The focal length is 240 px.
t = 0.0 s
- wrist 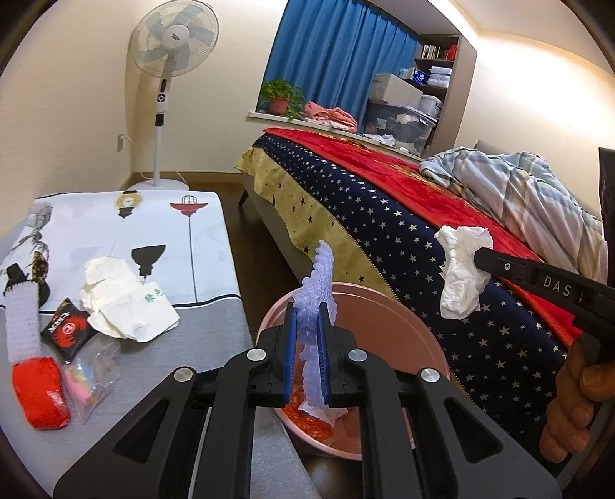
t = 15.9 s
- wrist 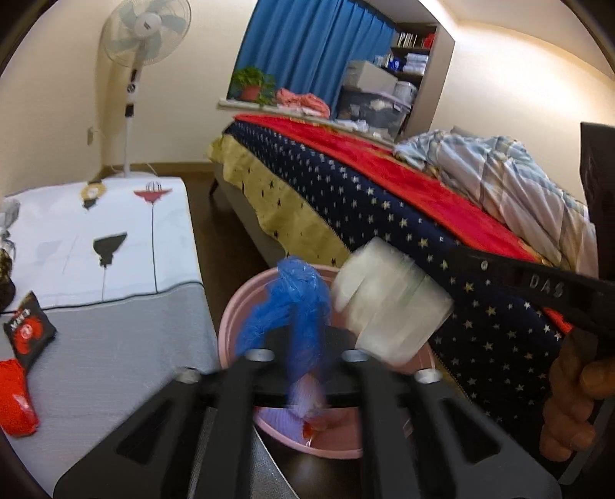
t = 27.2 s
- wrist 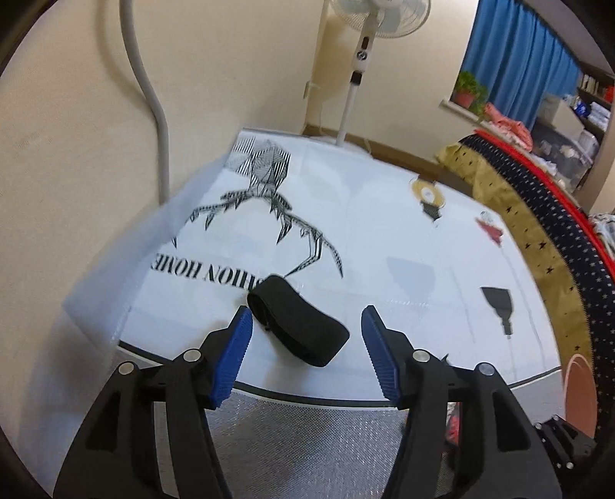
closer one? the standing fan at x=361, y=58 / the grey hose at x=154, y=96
The grey hose is the nearer one.
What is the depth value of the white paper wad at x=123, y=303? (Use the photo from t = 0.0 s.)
I'd say 0.180 m.
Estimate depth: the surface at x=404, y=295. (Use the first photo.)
It's 0.336 m away.
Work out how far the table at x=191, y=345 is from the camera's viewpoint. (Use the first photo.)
It's about 0.199 m away.
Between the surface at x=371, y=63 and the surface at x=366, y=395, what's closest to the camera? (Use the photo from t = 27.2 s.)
Pretty sure it's the surface at x=366, y=395.
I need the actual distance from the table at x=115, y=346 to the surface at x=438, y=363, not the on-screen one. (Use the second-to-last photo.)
Just about 0.362 m.
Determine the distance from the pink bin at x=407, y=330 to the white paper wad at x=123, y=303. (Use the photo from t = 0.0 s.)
They're about 0.371 m apart.
